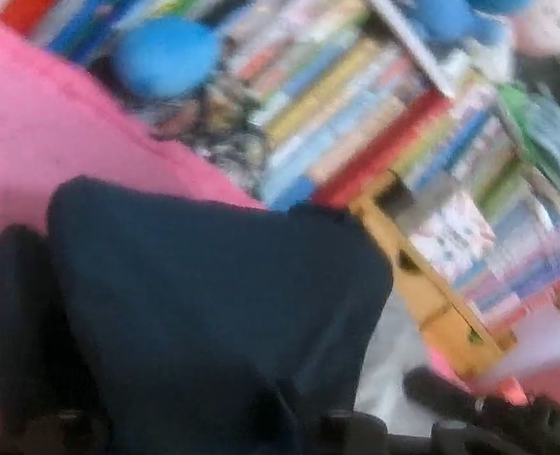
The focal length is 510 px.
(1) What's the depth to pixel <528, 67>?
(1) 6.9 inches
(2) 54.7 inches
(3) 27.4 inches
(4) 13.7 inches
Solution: 3
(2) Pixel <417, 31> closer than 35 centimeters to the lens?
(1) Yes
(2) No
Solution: 2
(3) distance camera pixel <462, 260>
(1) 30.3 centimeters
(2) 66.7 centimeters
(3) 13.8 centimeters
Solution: 2
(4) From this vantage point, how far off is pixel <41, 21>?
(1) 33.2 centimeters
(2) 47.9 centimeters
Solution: 1
